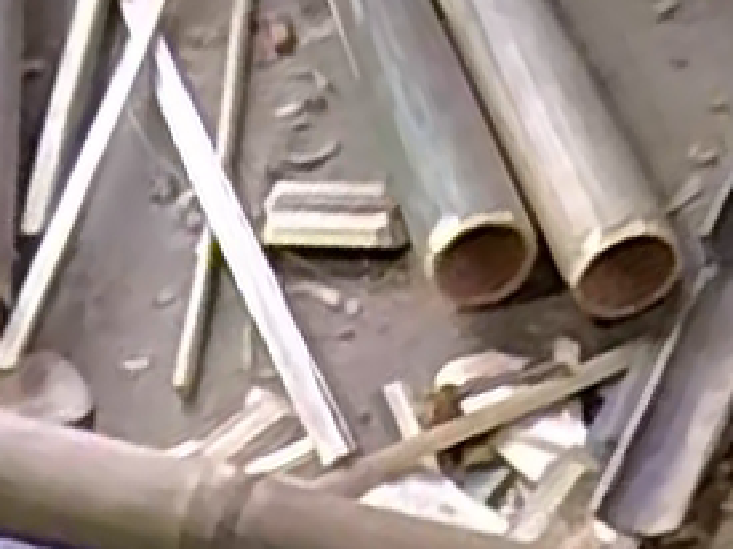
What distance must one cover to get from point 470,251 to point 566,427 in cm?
8.9

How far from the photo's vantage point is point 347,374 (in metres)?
0.779

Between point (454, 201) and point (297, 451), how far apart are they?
0.409 ft

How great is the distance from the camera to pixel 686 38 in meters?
0.914

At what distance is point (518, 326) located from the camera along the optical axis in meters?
0.779

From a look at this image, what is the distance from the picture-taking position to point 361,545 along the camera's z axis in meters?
0.625

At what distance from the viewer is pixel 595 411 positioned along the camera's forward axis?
727 mm

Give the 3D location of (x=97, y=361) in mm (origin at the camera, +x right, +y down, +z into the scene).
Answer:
(-114, 37, 772)

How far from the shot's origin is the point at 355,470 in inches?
27.87

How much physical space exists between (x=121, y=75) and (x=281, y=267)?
6.16 inches

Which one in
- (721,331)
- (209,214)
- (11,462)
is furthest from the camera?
(209,214)

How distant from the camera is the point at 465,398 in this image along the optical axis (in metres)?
0.734

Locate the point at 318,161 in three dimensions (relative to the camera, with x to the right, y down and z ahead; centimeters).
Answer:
(-2.3, -5.4, 86.2)

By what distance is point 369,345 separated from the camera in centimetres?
78.3

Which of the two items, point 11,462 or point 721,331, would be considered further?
point 721,331

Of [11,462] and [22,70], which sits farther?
[22,70]

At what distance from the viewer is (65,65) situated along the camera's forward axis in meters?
0.907

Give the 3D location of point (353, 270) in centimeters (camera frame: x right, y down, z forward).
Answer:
(-0.6, -0.2, 80.6)

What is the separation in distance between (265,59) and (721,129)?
235mm

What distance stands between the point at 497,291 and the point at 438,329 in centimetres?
3.1

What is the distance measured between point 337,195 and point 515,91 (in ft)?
0.314

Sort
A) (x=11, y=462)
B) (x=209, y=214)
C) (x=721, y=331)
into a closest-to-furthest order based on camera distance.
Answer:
(x=11, y=462), (x=721, y=331), (x=209, y=214)
